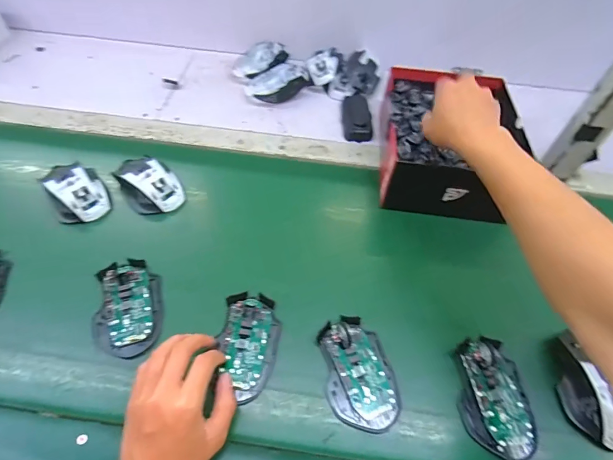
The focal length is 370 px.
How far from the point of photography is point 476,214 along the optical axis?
0.492 m

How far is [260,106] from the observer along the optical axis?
0.666 meters

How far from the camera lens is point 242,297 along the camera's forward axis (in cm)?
43.5

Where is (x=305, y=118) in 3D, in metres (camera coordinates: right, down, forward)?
(-0.003, -0.199, 0.658)

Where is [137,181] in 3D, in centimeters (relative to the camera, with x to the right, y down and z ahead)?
(-23.1, -6.6, 49.6)

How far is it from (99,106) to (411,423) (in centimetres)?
68.7

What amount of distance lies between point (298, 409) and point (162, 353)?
0.487 ft

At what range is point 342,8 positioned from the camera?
1276 mm

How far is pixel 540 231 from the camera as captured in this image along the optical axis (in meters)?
0.333

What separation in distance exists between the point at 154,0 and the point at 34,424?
1471 mm

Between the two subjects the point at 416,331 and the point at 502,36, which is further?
the point at 502,36

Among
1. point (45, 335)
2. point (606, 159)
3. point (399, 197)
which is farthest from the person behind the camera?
point (606, 159)

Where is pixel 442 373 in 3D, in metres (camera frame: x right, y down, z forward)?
(0.201, 0.214, 0.553)

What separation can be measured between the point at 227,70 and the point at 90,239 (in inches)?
16.06

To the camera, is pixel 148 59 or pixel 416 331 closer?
pixel 416 331

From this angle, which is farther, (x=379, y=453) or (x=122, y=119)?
(x=122, y=119)

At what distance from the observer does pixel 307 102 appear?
681mm

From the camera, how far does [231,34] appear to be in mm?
1457

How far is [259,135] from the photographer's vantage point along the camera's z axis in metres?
0.620

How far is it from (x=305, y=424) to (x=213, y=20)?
150.1 centimetres

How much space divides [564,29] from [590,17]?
6.1 cm

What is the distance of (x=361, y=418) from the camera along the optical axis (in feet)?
1.219

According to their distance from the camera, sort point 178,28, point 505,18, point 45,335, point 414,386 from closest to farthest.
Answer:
point 45,335 → point 414,386 → point 505,18 → point 178,28
